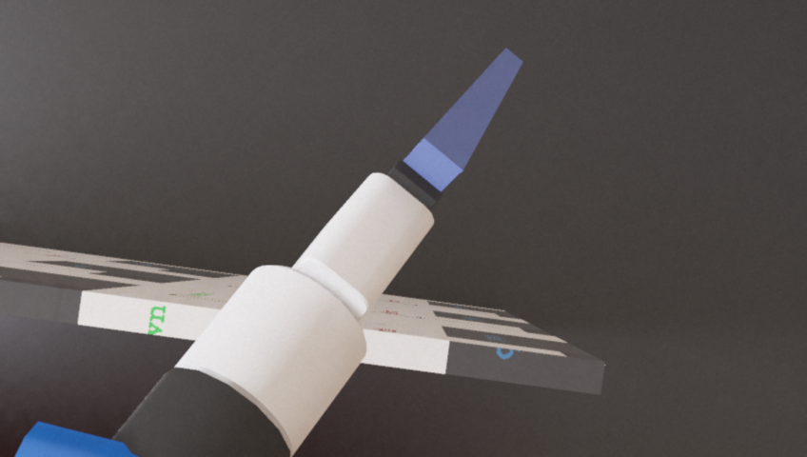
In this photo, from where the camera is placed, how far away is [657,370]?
190.8 cm

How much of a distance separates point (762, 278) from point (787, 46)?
0.281 m

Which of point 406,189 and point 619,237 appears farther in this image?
point 619,237

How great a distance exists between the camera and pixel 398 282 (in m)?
1.910

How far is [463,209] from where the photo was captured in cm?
191.2

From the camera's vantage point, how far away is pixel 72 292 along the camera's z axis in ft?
3.127

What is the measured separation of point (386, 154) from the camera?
1.913 meters

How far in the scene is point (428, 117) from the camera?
1.914 m

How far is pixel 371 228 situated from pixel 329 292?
0.109 feet

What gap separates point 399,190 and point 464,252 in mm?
1231

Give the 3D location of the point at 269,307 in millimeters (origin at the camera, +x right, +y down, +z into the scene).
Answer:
(-55, 33, 655)

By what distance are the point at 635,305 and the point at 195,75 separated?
0.597 meters

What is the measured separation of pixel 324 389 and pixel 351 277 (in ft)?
0.157

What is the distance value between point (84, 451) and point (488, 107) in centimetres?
23.1

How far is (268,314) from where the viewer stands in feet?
2.141

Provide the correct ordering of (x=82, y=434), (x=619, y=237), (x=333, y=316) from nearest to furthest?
(x=82, y=434), (x=333, y=316), (x=619, y=237)

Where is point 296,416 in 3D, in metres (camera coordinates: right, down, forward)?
(-0.043, 0.076, 0.645)

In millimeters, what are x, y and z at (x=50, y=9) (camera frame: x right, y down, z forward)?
(-425, -263, 1917)

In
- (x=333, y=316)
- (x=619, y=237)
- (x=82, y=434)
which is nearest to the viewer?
(x=82, y=434)

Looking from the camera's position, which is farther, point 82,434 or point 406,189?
point 406,189

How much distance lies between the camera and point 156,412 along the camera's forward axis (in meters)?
0.627

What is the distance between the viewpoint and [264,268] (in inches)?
26.60

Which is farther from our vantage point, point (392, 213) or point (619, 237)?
point (619, 237)
